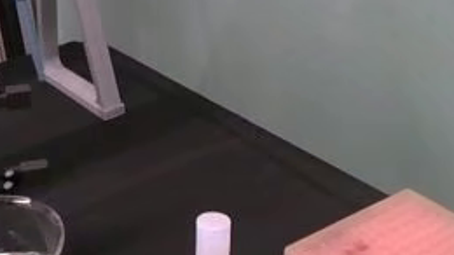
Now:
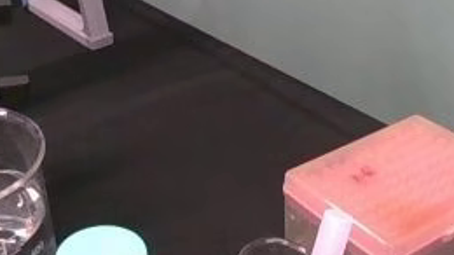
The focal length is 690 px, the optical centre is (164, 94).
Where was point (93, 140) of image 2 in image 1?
[107, 211]
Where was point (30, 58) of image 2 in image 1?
[47, 129]
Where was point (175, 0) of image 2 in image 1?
[184, 59]
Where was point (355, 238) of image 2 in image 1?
out of view
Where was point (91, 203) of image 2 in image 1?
out of view
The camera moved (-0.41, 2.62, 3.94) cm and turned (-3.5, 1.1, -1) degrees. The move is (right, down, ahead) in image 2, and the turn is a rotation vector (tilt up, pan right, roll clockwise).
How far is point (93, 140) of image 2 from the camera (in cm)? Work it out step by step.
In image 1: (107, 211)
Lens distortion: small
Without the rotation = (107, 211) rotated by (3.5, -1.1, 1) degrees = (93, 167)
Shift in y = 167 − 140 = 27 px
Pixels from centre = 167 − 94 = 73 px
Depth = (focal length × move down − pixels from centre × move ahead) ÷ shift = (690 × 2.62 − 73 × 3.94) ÷ 27 = (1807.8 − 287.62) ÷ 27 = 1520.18 ÷ 27 = 56.3 cm
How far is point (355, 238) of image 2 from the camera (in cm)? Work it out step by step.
In image 1: out of view, so can't triangulate
Depth ≈ 36.6 cm
